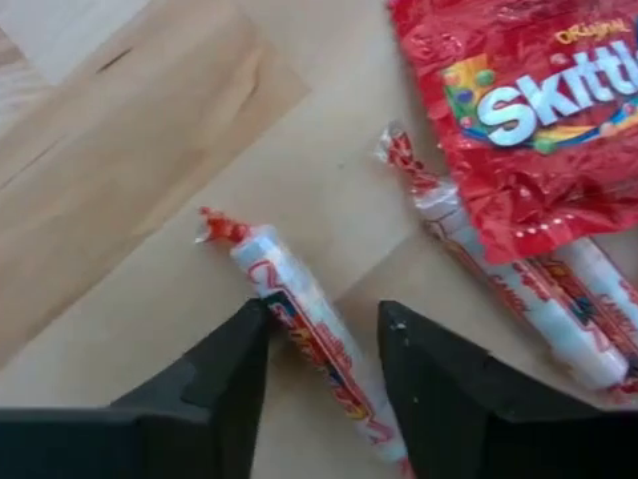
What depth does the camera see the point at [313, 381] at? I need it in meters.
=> approx. 0.109 meters
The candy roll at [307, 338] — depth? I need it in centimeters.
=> approx. 10.0 centimeters
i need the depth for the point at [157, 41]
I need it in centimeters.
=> approx. 10.2 centimeters
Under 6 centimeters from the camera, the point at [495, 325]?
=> no
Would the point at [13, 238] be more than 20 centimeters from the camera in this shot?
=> no
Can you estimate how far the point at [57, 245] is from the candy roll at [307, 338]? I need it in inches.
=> approx. 2.6 inches
